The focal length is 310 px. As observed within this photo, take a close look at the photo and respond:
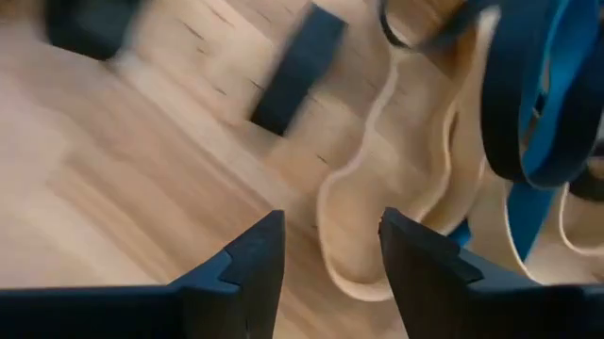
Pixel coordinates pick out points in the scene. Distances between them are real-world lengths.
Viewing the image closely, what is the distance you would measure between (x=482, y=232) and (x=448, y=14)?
0.10 meters

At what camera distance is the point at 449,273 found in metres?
0.06

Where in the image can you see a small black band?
[297, 66]

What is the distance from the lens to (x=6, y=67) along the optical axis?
13.3 cm

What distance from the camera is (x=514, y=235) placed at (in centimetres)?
12.9

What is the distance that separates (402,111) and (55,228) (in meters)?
0.17

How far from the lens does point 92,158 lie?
0.449 ft

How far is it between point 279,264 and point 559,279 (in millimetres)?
149

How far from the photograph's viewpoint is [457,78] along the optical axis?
13.8 centimetres

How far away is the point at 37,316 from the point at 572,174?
164 millimetres

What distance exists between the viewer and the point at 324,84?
0.470 ft

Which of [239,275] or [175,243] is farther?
[175,243]

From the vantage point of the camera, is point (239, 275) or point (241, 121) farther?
point (241, 121)

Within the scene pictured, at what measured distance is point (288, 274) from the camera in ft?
0.48

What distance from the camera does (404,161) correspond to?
0.15 m

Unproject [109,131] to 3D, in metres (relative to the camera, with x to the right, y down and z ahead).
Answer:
(-0.090, -0.018, 0.137)

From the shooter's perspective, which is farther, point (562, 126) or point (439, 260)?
point (562, 126)

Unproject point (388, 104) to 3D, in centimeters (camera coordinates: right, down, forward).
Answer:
(3.8, -3.2, 14.6)
